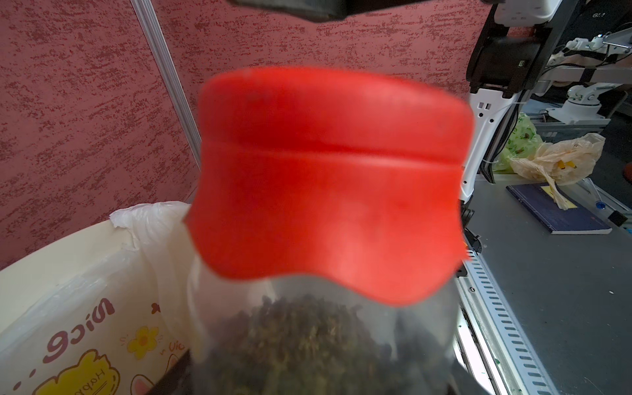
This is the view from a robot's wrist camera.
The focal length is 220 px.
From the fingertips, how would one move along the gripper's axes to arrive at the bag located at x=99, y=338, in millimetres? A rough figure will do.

233 mm left / 150 mm down / 88 mm forward

